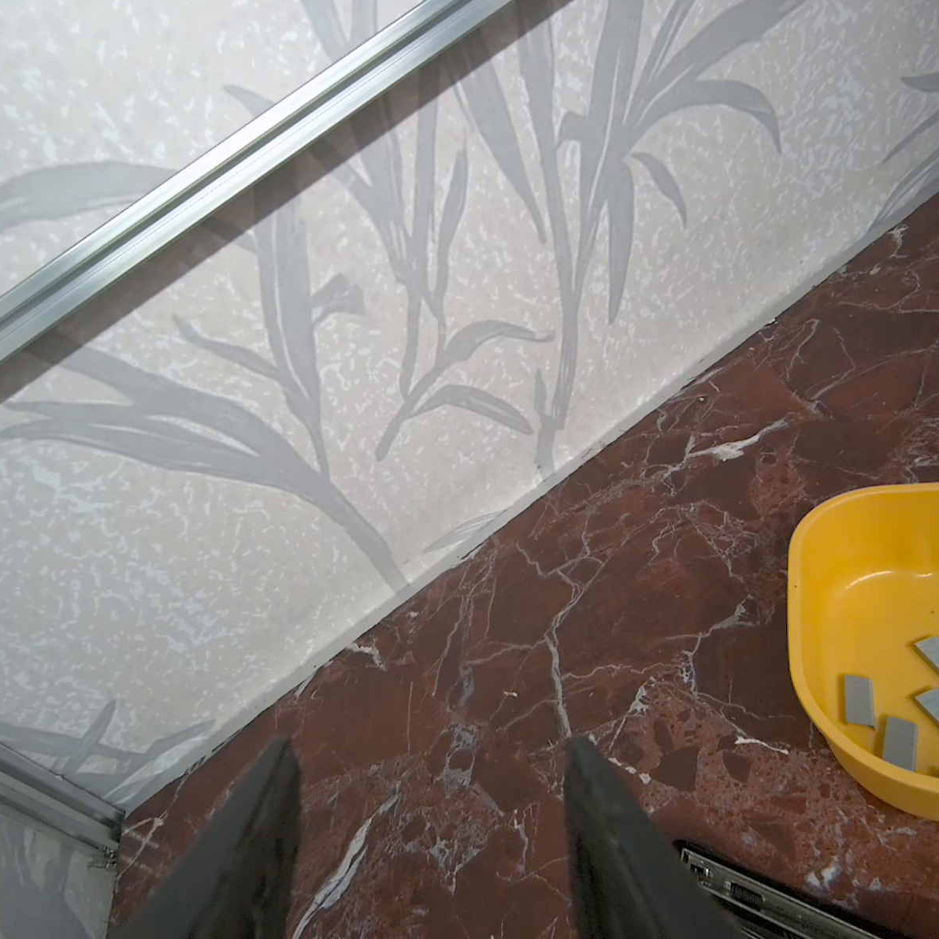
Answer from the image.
Operator: In this photo, is the gripper on the right or the left side of the metal channel at (740, 886)?
Robot: Left.
Operator: Is the yellow tray at (822, 617) situated farther than 100 millimeters from the tips of the gripper's fingers, straight-line? True or false?
Robot: True.
Operator: In the wrist camera image, which vertical direction is the metal channel at (740, 886) from the yellow tray at (822, 617)? Reply with down or up.
Robot: Down.
